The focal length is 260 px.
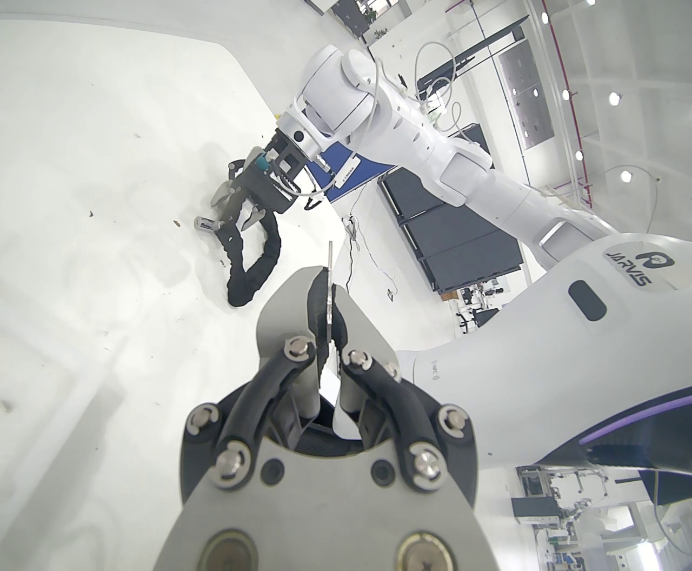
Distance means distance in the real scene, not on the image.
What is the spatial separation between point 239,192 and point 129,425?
1.059 ft

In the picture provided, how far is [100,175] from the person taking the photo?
0.285 meters

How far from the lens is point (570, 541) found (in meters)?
3.903

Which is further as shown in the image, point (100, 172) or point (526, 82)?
point (526, 82)

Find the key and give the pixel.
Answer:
(330,264)

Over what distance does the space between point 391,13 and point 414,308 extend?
18.696 feet

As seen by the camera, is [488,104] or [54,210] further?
[488,104]

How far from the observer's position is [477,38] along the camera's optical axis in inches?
168.84

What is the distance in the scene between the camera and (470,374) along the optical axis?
38.6cm

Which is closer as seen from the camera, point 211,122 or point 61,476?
point 61,476

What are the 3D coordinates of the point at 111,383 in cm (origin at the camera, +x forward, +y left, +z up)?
(23.3, 20.8, -8.9)

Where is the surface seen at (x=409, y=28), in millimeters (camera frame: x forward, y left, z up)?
(4573, -1493, 4950)

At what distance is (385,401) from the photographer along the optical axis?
0.248 ft

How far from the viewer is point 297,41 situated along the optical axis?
3297 mm

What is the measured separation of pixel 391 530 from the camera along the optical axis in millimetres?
49

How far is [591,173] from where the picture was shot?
4469 millimetres

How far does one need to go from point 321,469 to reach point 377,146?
446 mm

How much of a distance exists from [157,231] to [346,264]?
7.173 ft
